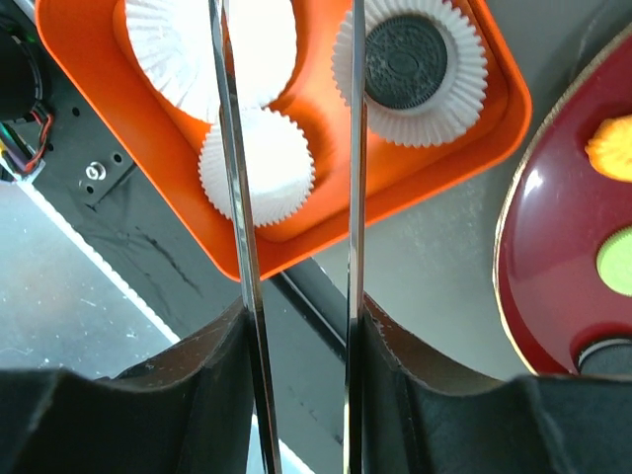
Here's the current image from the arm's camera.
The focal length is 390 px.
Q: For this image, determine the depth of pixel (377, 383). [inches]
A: Roughly 3.2 in from the viewpoint.
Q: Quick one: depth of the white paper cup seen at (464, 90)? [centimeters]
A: The white paper cup seen at (464, 90) sits about 19.2 cm away.
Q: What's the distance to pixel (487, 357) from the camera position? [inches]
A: I'd estimate 11.2 in.
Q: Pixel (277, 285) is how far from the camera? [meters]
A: Looks like 0.301 m.
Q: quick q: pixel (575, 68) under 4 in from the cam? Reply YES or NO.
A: NO
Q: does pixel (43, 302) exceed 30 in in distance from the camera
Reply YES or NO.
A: NO
